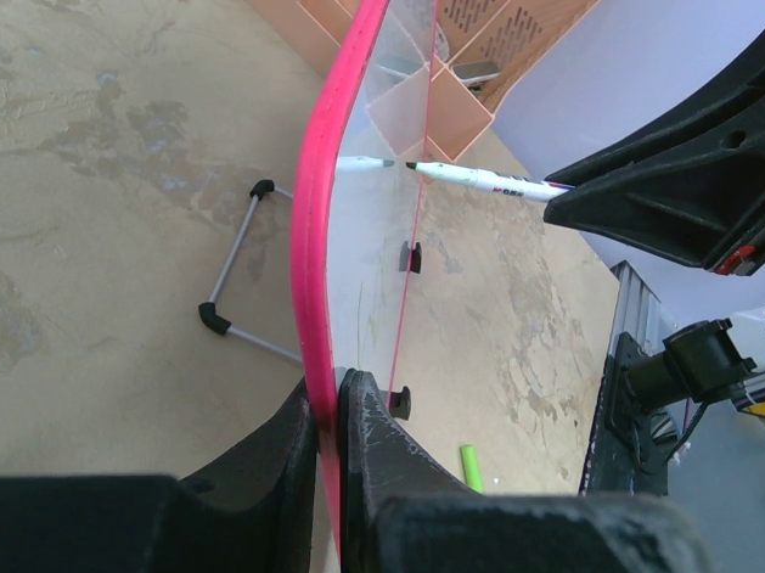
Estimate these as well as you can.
How far is the white marker seen at (490, 181) in front of your fingers, counting only the direction they point? [cm]
12.6
Verify: TCP axis passes within 2.8cm of the white marker seen at (490, 181).
no
